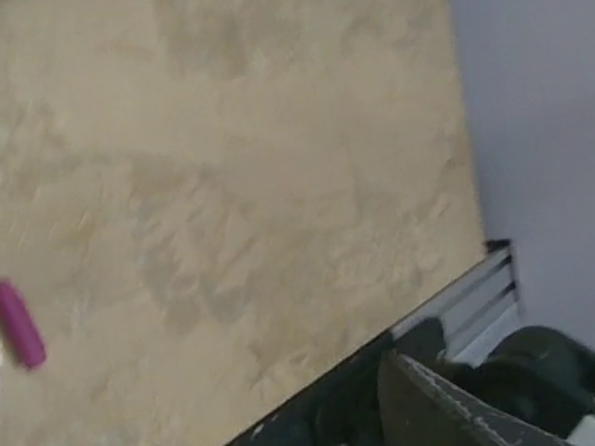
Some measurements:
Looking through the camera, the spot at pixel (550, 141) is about 27.1 inches away.
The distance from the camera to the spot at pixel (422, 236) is 23.7 inches.
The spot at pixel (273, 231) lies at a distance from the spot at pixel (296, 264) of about 1.3 inches.
